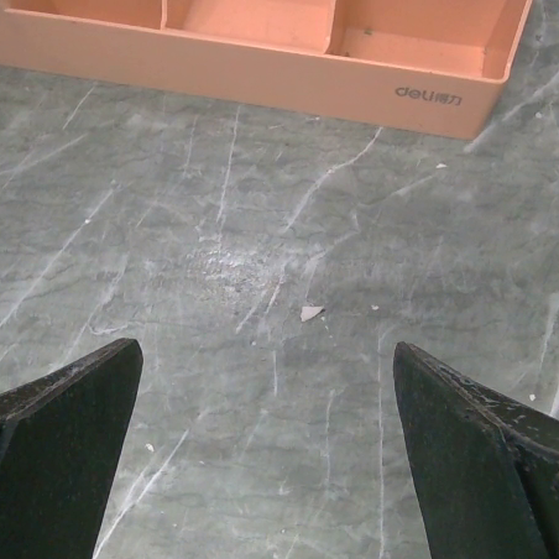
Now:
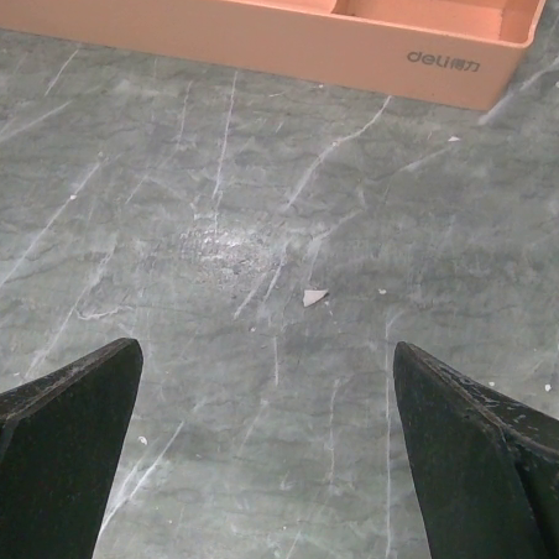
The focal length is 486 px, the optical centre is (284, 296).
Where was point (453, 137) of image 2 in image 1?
[440, 164]
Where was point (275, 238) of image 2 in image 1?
[274, 258]
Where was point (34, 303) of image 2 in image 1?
[49, 319]
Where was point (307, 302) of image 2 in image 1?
[304, 317]
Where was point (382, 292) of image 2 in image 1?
[375, 308]
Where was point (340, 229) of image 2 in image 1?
[335, 249]
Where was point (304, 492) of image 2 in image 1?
[302, 497]
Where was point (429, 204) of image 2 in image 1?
[419, 226]
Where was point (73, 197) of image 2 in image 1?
[88, 221]
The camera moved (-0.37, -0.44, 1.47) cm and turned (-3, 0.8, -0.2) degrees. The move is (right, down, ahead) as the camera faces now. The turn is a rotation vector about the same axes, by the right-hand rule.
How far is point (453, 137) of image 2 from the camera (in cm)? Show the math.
In image 1: (440, 164)
Lens distortion: small
Corrected for the turn = (440, 164) rotated by (3, -0.8, 0.2) degrees = (435, 137)
Shift in x = 435 - 453 = -18 px
Pixels from centre = 435 - 284 = 151 px
Depth = (focal length * move right - pixels from centre * move ahead) / shift = (486 * (-0.37) - 151 * 1.47) / (-18) = (-179.82 - 221.97) / (-18) = -401.79 / (-18) = 22.3 cm
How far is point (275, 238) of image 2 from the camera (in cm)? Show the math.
In image 1: (274, 258)
Lens distortion: small
Corrected for the turn = (274, 258) rotated by (3, -0.8, 0.2) degrees = (267, 232)
Shift in x = 267 - 275 = -8 px, too small to triangulate
Estimated depth: about 22.2 cm
